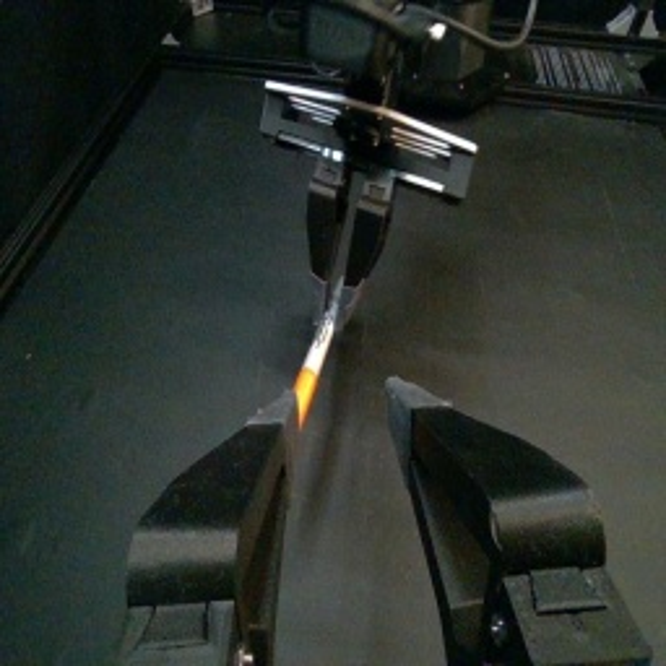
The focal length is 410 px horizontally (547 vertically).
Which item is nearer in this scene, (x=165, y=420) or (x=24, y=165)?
(x=165, y=420)

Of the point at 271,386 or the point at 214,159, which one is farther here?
the point at 214,159

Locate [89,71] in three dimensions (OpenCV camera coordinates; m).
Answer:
(-0.301, -0.247, 0.499)

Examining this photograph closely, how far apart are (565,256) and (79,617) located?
48.1cm

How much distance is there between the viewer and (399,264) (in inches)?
16.23

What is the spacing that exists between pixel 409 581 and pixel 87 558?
0.732 feet

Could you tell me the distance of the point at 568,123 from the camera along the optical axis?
1.757 ft

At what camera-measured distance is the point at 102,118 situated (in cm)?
51.3

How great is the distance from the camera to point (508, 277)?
406mm

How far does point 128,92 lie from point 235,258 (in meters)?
0.29

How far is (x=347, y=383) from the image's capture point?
347mm

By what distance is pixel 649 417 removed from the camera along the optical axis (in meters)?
0.33

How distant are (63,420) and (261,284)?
0.614 feet

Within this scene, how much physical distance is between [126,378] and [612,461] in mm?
400

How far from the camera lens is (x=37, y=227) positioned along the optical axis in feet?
1.38

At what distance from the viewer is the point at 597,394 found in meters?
0.34

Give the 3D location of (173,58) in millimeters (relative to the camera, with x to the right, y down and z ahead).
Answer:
(-238, -312, 601)

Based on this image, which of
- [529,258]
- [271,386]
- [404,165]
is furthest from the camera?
[529,258]

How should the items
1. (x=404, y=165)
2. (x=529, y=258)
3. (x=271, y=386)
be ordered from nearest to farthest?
1. (x=404, y=165)
2. (x=271, y=386)
3. (x=529, y=258)

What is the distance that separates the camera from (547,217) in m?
0.45

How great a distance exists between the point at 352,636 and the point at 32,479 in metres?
0.25

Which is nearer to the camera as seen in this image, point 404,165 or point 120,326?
point 404,165

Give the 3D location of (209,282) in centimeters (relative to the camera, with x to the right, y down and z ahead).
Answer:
(-12.0, -4.1, 39.8)
